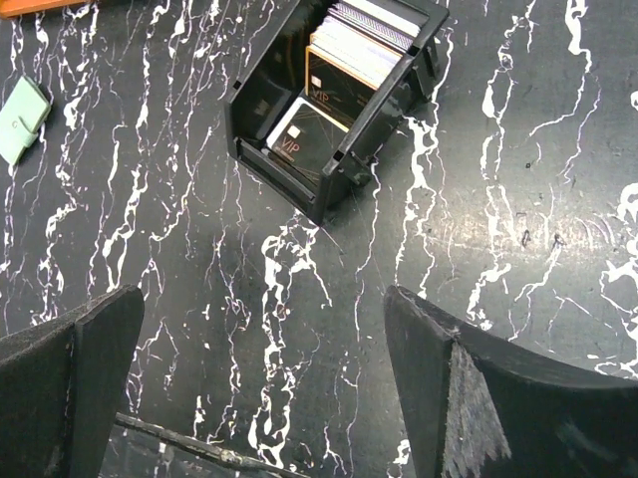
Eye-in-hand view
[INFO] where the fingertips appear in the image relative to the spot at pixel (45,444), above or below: Above.
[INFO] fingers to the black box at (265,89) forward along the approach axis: 10.6 inches.
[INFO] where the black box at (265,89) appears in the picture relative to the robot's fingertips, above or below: Above.
